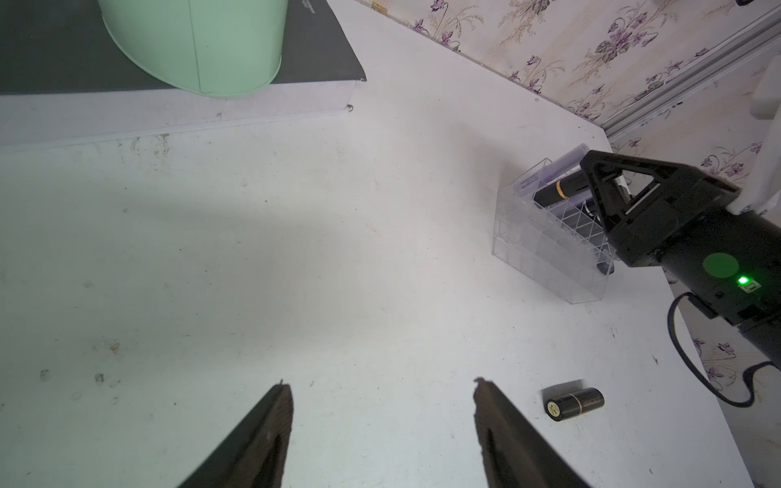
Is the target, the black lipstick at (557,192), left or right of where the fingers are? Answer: right
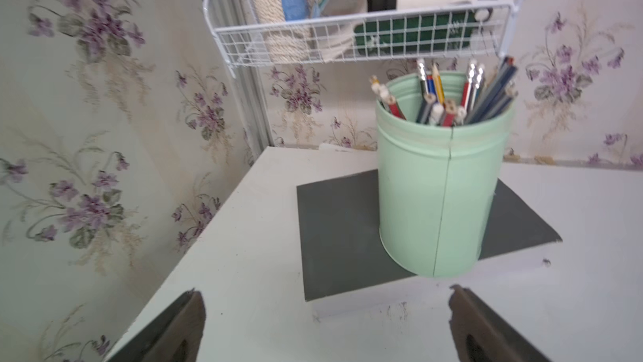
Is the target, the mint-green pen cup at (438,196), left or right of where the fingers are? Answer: right
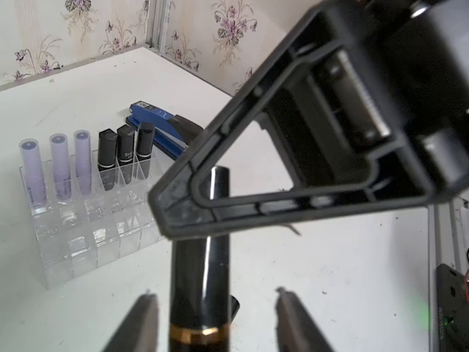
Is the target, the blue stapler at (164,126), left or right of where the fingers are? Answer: left
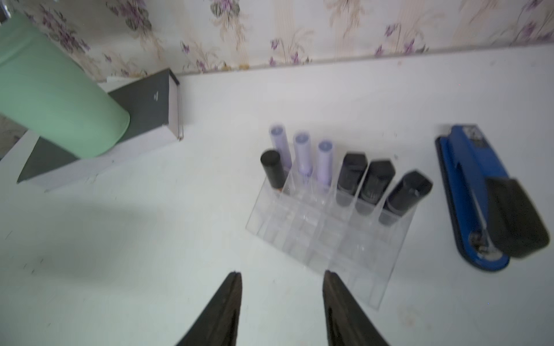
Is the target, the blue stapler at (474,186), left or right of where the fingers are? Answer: right
